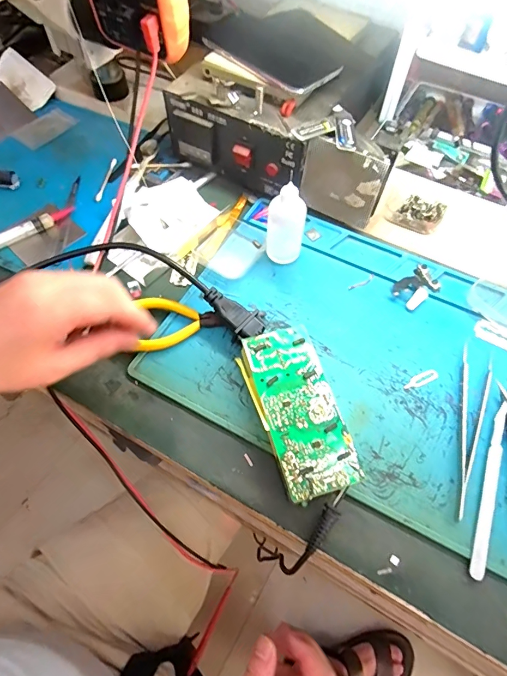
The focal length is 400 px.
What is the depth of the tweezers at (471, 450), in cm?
32.1
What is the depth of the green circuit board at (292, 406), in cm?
31.8
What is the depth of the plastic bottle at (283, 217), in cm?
37.9
